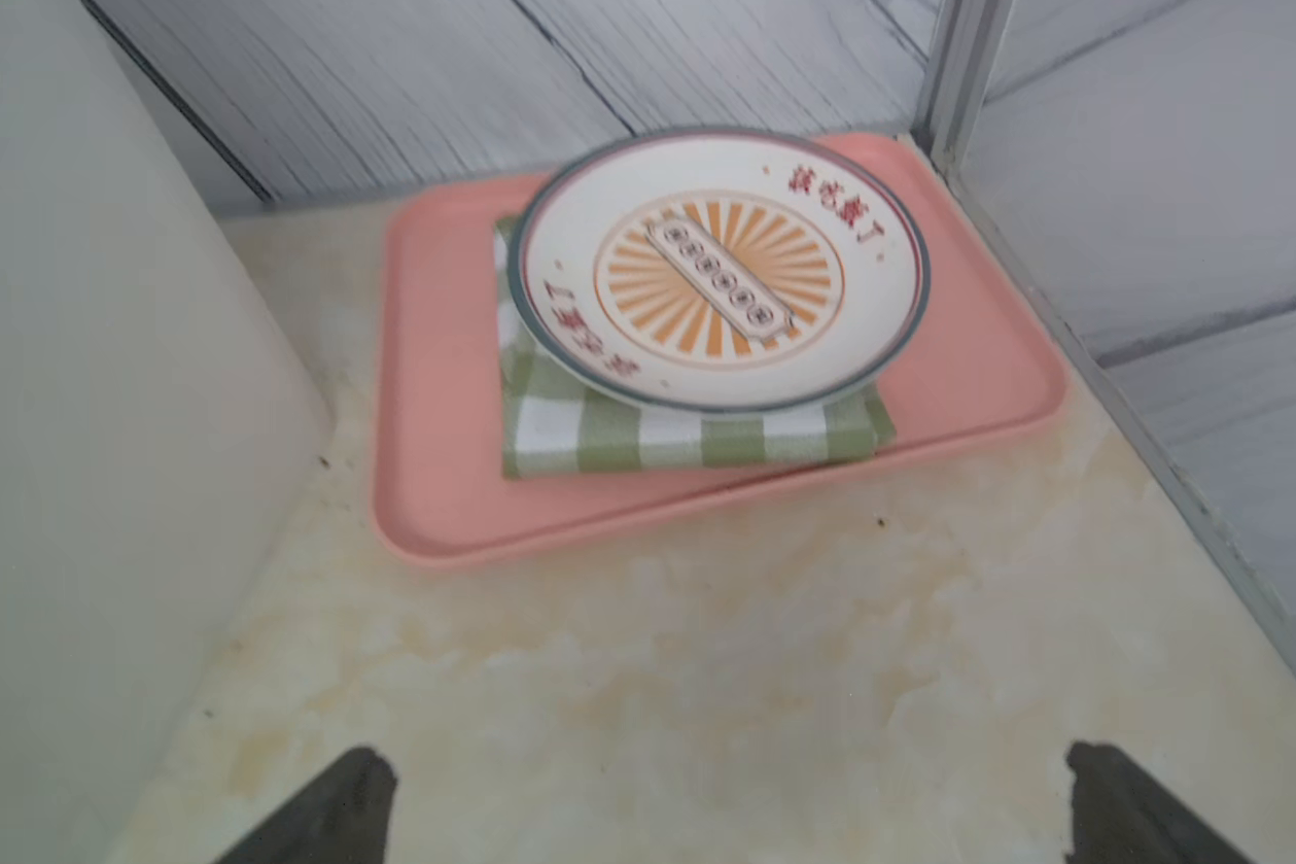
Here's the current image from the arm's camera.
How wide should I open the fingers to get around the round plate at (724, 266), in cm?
18.6cm
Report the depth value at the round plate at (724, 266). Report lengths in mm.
329mm
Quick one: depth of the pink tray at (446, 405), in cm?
29.9cm
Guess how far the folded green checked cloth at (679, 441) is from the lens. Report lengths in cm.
27.2cm
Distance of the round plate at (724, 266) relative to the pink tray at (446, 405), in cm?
13.7cm
